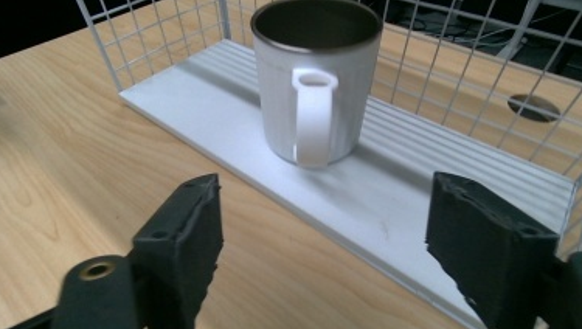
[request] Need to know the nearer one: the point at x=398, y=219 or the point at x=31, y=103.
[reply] the point at x=398, y=219
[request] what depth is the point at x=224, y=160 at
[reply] 27.8 cm
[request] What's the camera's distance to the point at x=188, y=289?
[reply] 7.1 cm
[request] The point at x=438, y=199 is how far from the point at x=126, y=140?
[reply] 30.1 cm
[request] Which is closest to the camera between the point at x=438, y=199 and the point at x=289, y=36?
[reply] the point at x=438, y=199
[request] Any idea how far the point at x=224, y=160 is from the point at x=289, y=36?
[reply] 11.1 cm
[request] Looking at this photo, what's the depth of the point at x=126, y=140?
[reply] 31.9 cm
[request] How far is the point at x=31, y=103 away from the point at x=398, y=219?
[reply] 38.8 cm
